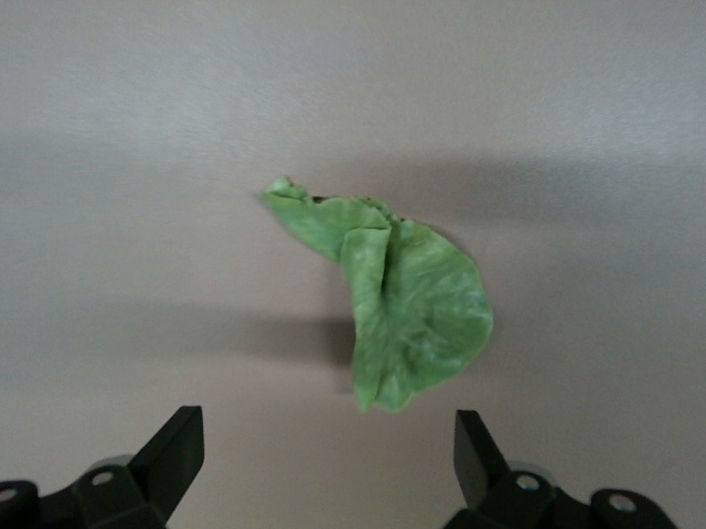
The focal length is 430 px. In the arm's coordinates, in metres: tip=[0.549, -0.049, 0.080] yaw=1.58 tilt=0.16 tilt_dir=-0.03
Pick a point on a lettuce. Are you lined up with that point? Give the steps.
Lettuce: at (399, 320)
Where the gripper would land: (339, 340)
Offset right in the picture ≈ 0.034 m
Offset up in the picture ≈ 0.015 m
Picture right, in the arm's axes = (cos(yaw), sin(yaw)) = (cos(1.58), sin(1.58)) = (-0.009, 1.000)
Picture up, in the arm's axes = (-sin(yaw), cos(yaw)) = (-1.000, -0.009)
Move = offset right * picture right + offset up * picture up = 0.034 * (-0.009, 1.000) + 0.015 * (-1.000, -0.009) = (-0.015, 0.034) m
Target = tip + move = (0.549, -0.049) + (-0.015, 0.034) = (0.534, -0.015) m
Length of the move = sqrt((-0.015)^2 + 0.034^2) = 0.037 m
Lined up (within 0.02 m)? 0.037 >= 0.02, so no
